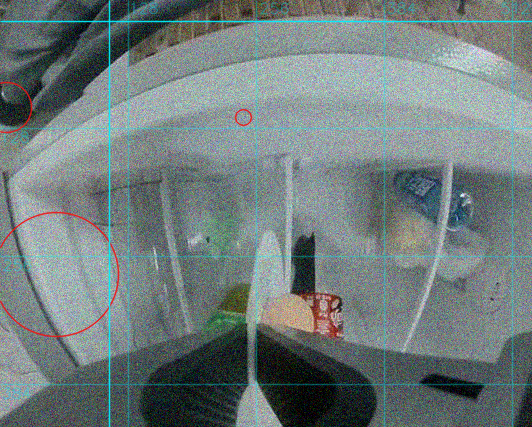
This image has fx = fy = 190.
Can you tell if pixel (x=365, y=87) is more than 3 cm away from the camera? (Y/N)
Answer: Y
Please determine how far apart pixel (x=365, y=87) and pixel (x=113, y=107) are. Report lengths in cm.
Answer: 12.1
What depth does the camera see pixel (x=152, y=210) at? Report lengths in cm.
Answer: 24.1
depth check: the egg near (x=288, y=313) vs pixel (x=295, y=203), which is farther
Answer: pixel (x=295, y=203)
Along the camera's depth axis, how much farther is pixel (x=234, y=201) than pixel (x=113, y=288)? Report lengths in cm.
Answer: 23.9
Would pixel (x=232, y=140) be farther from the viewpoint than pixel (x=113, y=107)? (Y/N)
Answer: Y
